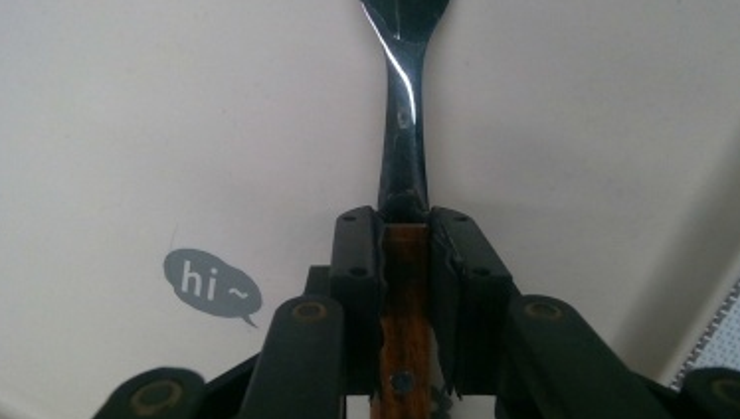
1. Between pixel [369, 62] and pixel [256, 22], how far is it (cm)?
It's about 3.2 centimeters.
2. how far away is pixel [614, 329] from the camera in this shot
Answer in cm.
I'd say 11.0 centimeters.
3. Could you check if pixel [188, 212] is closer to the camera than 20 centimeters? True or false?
true
